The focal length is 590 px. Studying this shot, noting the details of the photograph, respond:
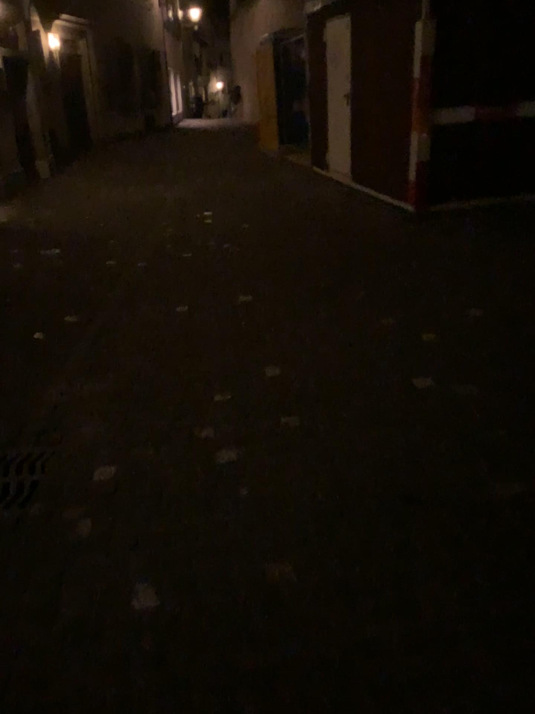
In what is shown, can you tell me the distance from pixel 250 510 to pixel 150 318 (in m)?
2.31

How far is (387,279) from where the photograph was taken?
4.75 metres

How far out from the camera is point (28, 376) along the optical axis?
344 cm

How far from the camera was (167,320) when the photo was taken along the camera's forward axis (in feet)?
13.6

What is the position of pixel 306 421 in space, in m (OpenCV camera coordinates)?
(0.19, 0.35, 2.83)

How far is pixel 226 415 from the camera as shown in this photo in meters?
2.93

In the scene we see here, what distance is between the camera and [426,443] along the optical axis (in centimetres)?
258

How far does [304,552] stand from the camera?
1985 millimetres

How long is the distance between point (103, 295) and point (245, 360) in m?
1.80

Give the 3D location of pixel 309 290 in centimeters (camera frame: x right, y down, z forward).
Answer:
(33, -46, 456)

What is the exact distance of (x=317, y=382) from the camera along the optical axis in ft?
10.5

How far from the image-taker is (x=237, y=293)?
458 centimetres

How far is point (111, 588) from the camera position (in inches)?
74.1

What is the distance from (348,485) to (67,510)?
110 cm

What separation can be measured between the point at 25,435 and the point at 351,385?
167cm

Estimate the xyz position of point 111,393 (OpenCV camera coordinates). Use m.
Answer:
(-0.85, 0.24, 3.22)

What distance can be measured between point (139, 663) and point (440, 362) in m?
2.29
